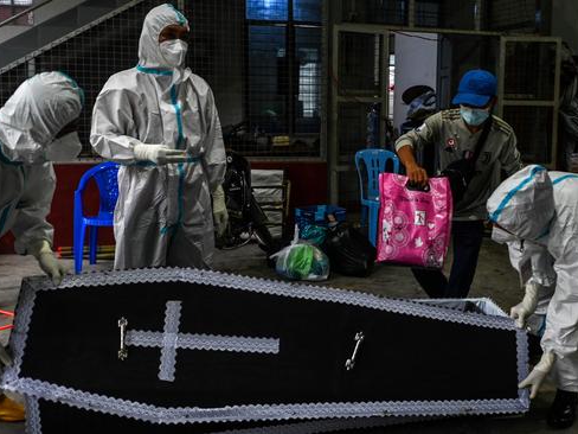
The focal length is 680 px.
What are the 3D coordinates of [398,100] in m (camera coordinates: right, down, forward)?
(1.59, -1.70, 9.96)

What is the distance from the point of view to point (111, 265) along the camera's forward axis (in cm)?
447

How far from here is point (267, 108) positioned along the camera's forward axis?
5501mm

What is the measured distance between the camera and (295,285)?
201 cm

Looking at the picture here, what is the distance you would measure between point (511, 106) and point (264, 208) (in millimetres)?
2623

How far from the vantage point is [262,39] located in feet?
17.9

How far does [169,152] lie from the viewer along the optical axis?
2.48 m

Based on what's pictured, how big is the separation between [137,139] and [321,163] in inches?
121

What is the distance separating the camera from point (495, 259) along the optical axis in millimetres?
4857

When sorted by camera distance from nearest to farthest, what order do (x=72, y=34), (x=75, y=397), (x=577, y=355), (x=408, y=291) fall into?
1. (x=75, y=397)
2. (x=577, y=355)
3. (x=408, y=291)
4. (x=72, y=34)

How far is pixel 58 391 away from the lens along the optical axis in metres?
1.76

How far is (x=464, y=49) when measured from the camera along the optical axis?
7099mm

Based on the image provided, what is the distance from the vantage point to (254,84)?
17.8ft

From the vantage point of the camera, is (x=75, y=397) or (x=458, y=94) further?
(x=458, y=94)

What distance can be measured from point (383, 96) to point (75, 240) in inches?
106

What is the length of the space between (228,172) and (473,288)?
6.11 ft

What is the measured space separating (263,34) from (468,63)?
262 centimetres

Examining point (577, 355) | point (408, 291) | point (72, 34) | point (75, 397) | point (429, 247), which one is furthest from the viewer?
point (72, 34)

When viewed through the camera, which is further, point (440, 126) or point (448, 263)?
point (448, 263)

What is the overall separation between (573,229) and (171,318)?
1215mm

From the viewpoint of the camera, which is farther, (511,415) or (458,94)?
(458,94)

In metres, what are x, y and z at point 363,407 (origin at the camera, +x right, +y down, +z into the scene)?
(0.21, 0.54, 1.93)

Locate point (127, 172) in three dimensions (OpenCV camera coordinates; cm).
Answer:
(-63, -17, 264)
